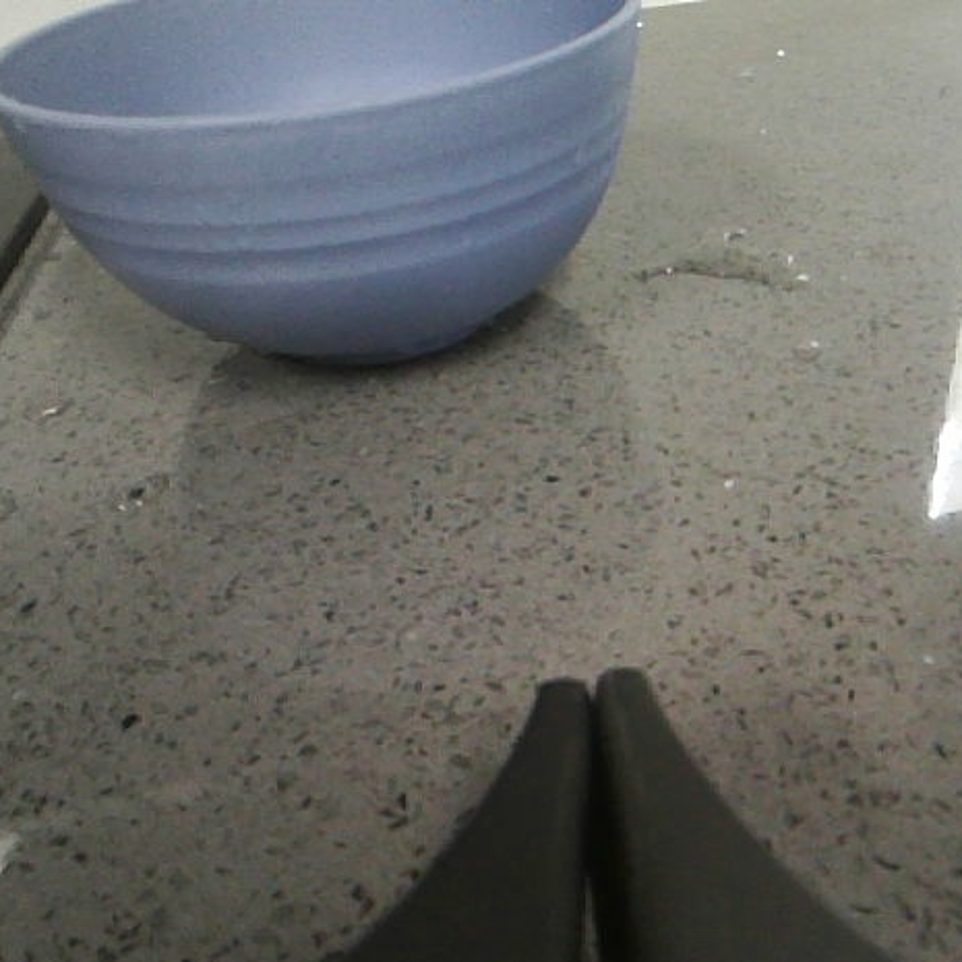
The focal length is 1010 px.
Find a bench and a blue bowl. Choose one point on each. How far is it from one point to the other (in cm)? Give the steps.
Bench: at (861, 685), depth: about 16.2 cm
Blue bowl: at (325, 168), depth: about 18.6 cm
Difference across the image: about 12.9 cm
Depth difference = 18.6 - 16.2 = 2.4 cm
Straight-line distance = sqrt(difference across the image^2 + depth difference^2) = sqrt(12.9^2 + 2.4^2) = 13.1 cm
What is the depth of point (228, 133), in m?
0.179
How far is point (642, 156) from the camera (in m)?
0.362
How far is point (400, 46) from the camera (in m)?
0.284
